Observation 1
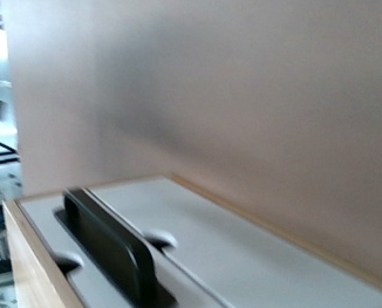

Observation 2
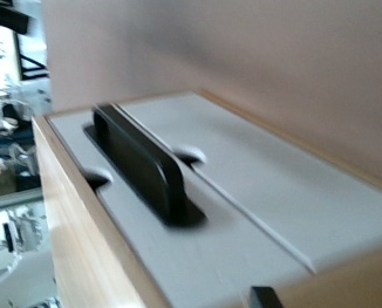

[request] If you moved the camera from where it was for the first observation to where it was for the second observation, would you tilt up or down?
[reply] down
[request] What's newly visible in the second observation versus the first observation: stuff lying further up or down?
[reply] down
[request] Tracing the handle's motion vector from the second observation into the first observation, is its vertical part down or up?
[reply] down
